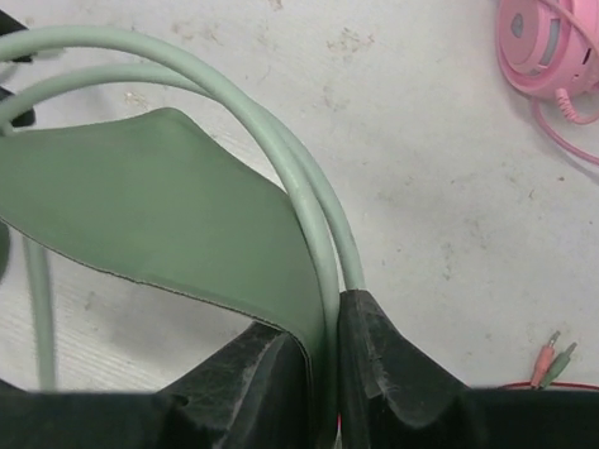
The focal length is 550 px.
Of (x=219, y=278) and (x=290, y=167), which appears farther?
(x=290, y=167)

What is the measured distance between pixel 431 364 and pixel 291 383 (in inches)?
1.08

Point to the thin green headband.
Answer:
[155,196]

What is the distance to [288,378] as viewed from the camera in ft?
0.311

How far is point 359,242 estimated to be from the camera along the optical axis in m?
0.423

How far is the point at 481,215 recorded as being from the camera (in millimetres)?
429

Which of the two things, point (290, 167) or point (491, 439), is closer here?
point (491, 439)

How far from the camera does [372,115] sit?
43.4cm

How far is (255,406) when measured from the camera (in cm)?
6.8

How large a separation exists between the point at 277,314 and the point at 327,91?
13.60 inches

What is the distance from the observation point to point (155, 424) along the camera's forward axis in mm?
36

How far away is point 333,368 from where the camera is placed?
0.120m

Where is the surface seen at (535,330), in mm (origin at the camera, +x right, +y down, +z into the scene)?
(186, 84, 422)

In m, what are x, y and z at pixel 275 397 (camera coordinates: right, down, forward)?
(-0.003, 0.025, 0.080)

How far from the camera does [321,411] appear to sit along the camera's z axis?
0.115 m

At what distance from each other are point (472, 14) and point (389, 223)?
0.188 meters

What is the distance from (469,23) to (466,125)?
3.42 inches

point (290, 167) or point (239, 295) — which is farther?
point (290, 167)
